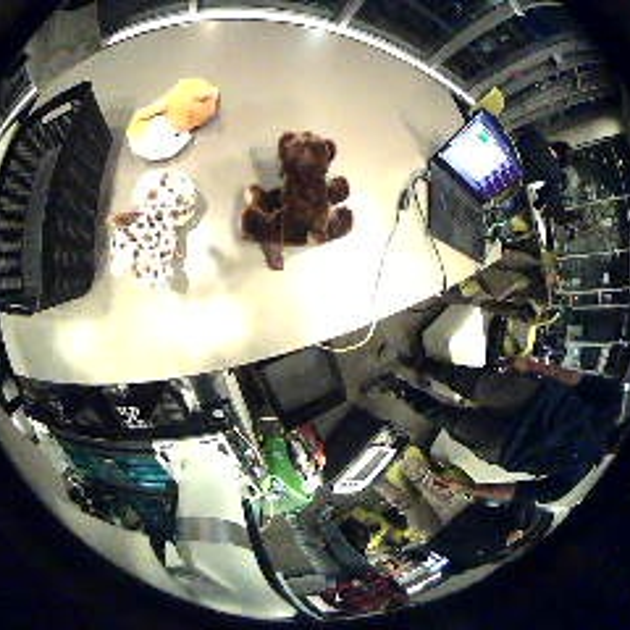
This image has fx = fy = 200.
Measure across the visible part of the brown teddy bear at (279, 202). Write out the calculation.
Real span ≈ 15.1 cm
Edges: (242, 223), (327, 176)
Apparent span = √((327 − 242)² + (223 − 176)²) = 97 px
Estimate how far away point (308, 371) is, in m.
0.98
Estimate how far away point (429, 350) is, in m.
1.20
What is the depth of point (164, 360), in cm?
25.5
